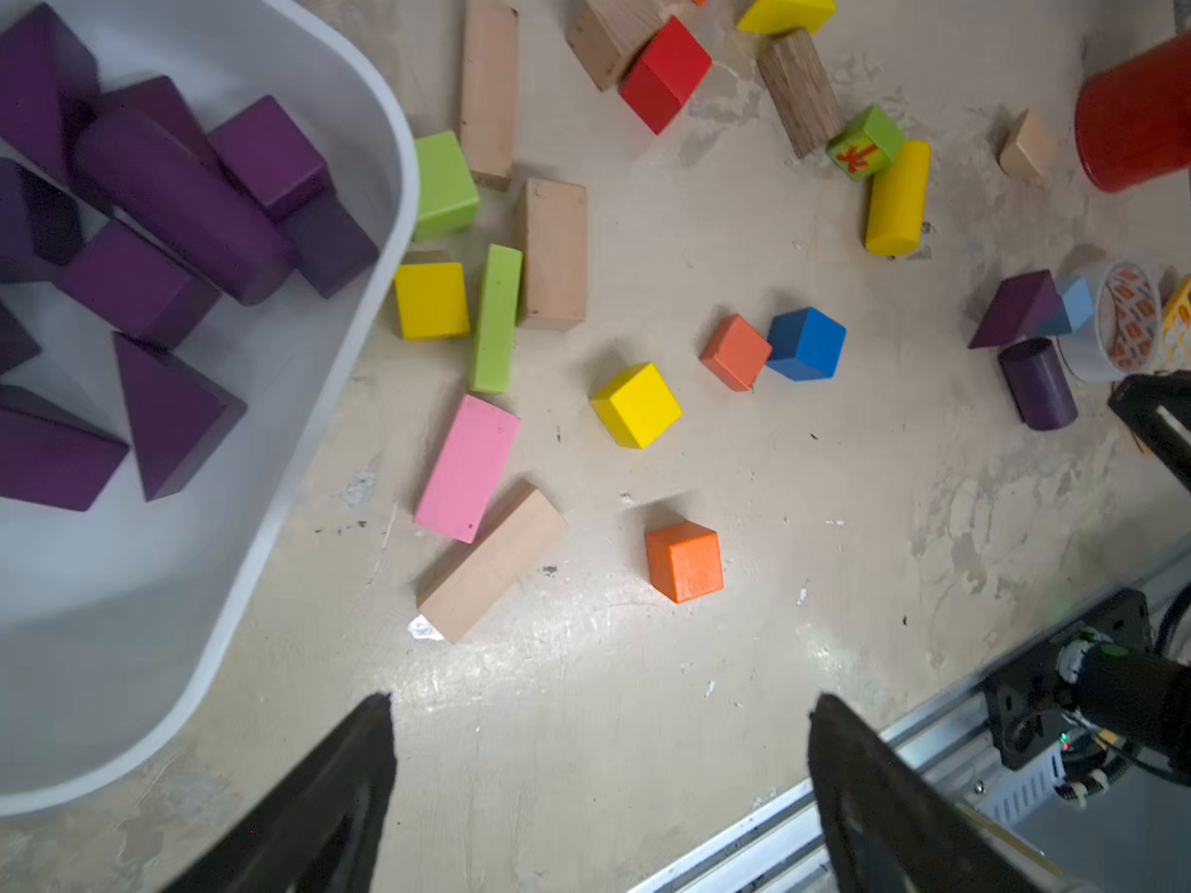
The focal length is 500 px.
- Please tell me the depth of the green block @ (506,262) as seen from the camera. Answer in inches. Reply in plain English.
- I'd estimate 8.6 inches.
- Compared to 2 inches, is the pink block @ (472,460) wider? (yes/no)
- No
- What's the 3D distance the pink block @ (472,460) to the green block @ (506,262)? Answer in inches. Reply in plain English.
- They're about 3.3 inches apart.
